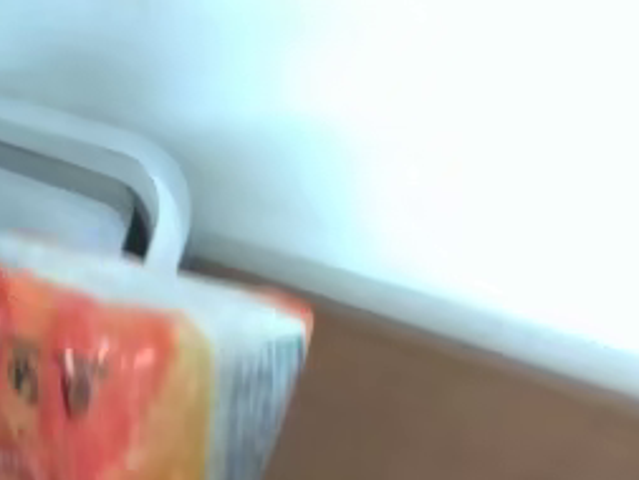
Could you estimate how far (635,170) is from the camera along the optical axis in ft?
0.773

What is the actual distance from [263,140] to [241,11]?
0.049m

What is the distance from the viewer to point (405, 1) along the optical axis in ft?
0.698

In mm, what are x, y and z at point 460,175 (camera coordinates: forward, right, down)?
(255, 39, -18)

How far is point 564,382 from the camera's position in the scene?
293 mm

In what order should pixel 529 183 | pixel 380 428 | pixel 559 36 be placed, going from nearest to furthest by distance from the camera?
1. pixel 559 36
2. pixel 529 183
3. pixel 380 428

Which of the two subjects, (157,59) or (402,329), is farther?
(402,329)

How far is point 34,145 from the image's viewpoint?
219 mm

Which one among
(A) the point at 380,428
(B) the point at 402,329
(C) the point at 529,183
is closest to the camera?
(C) the point at 529,183

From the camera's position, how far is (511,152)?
0.242m

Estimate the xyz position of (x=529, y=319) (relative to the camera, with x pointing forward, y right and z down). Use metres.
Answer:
(0.299, 0.069, 0.028)

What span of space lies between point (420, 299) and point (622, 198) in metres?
0.080

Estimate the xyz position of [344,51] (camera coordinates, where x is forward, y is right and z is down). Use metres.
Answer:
(0.230, 0.005, -0.050)

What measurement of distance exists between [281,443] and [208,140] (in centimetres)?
10.3

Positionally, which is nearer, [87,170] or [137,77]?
[87,170]

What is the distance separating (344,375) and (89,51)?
0.136 meters

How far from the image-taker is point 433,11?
21.3 centimetres

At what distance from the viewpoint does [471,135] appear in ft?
0.792

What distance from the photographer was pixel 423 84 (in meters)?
0.232

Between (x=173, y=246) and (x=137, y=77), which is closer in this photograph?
(x=173, y=246)

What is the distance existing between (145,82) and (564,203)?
0.128m

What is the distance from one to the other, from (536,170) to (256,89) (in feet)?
0.266

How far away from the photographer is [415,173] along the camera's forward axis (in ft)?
0.852
